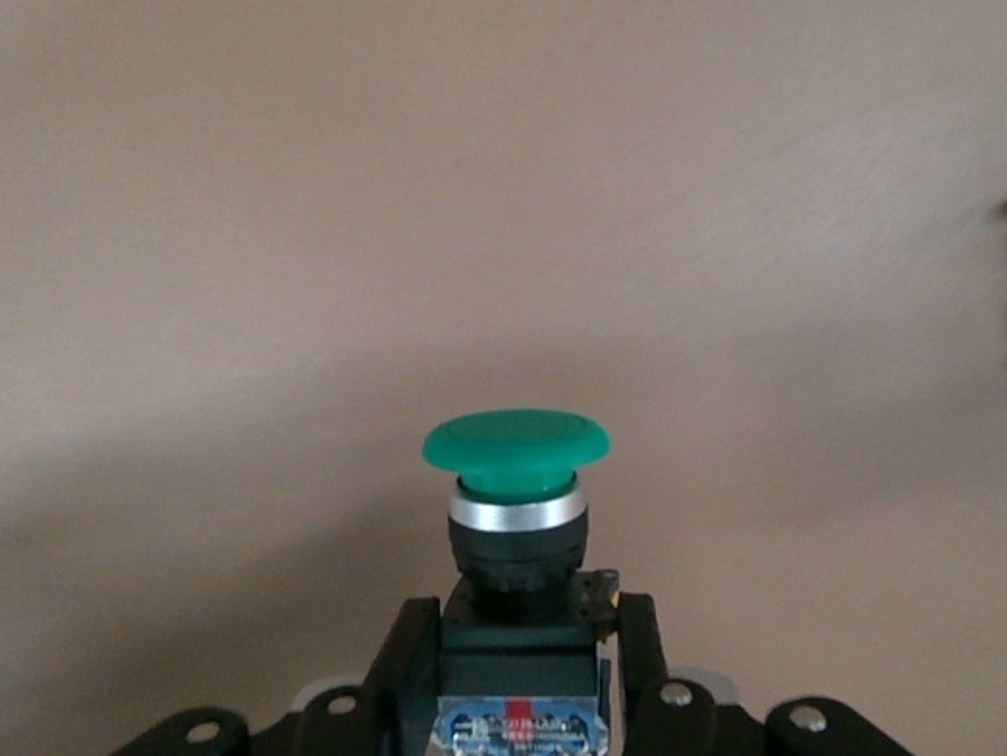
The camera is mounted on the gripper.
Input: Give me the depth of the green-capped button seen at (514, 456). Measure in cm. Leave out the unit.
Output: 14.0
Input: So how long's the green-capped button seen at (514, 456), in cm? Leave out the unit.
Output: 3.4
